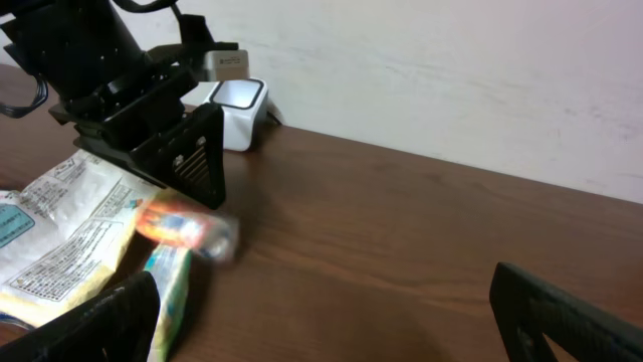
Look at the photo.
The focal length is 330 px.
camera-to-surface at (55, 179) distance: 30 centimeters
depth reading for the surface at (588, 199): 56 centimeters
the surface at (125, 248) range from camera: 28 centimeters
the surface at (76, 120) vs the surface at (310, 261) nearer: the surface at (76, 120)
farther from lens, the surface at (235, 207) or the surface at (303, 274): the surface at (235, 207)
